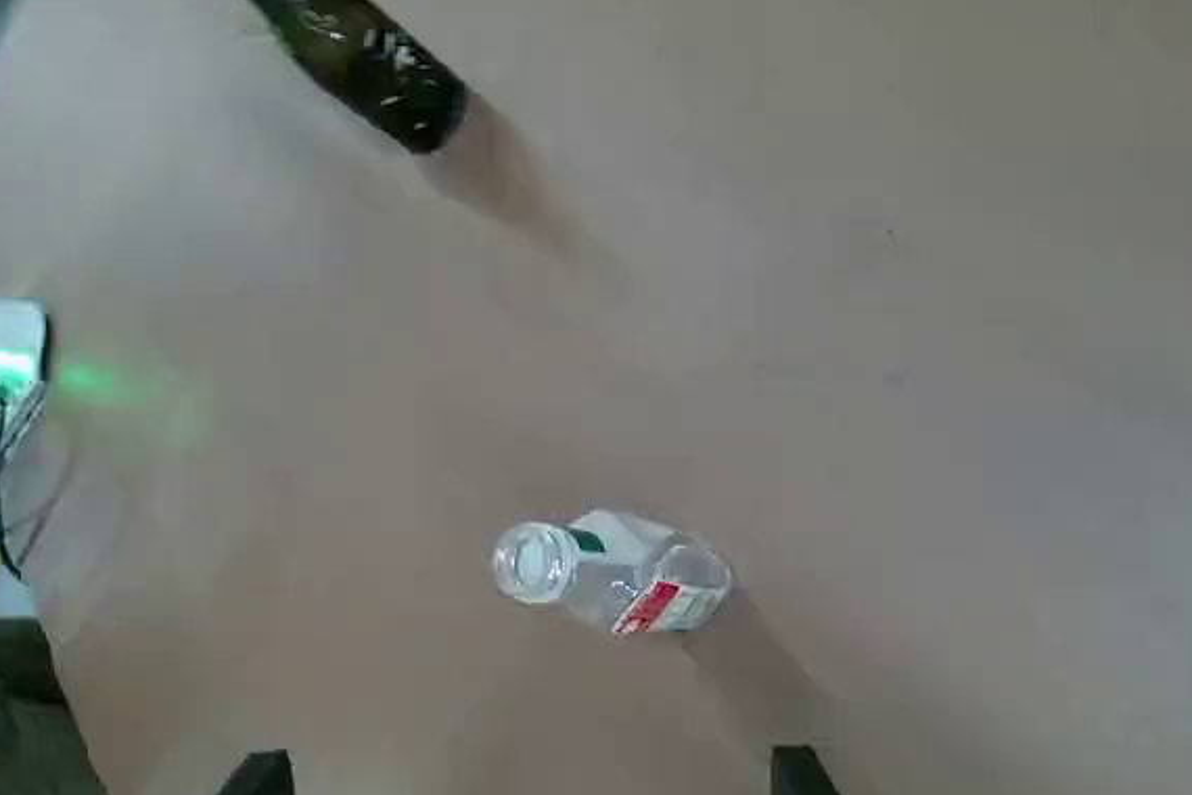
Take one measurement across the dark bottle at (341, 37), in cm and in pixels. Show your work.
Actual size ~ 7.9 cm
Edge pixels: (311, 74), (372, 2)
Size in pixels = sqrt((372 - 311)**2 + (74 - 2)**2) = 94 px
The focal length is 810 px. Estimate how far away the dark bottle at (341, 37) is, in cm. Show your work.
Depth = focal length * actual size / size in pixels = 810 * 7.9 / 94 = 68.1 cm
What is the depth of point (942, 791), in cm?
46.6
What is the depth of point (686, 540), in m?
0.555
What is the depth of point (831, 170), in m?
0.569
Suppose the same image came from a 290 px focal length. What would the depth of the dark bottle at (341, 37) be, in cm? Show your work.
Depth = focal length * actual size / size in pixels = 290 * 7.9 / 94 = 24.4 cm
